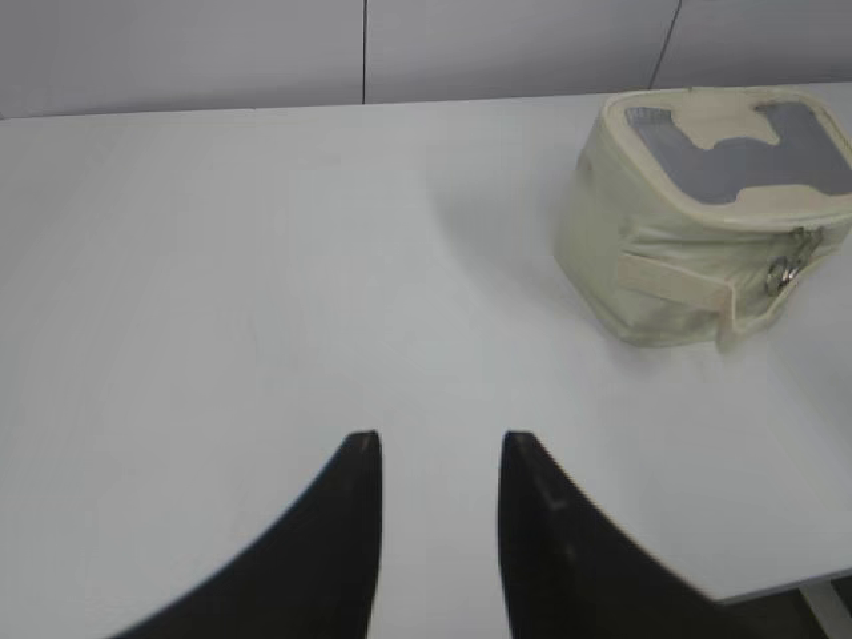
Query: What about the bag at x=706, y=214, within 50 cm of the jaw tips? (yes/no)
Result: Yes.
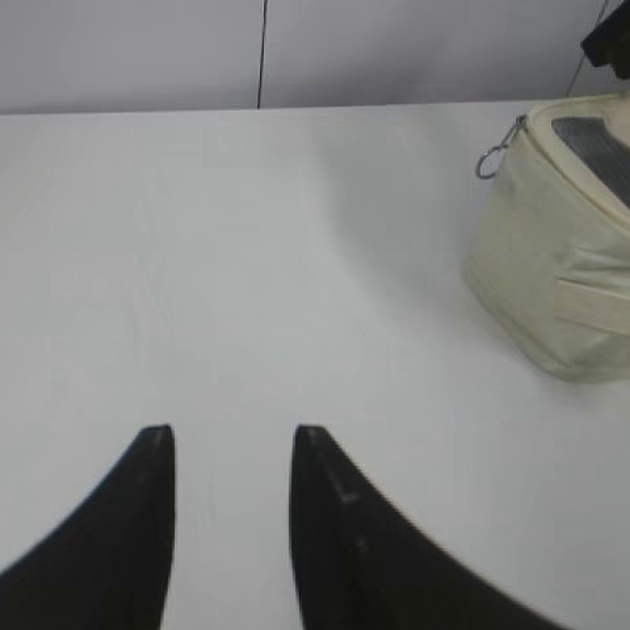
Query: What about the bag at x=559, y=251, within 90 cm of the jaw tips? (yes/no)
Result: Yes.
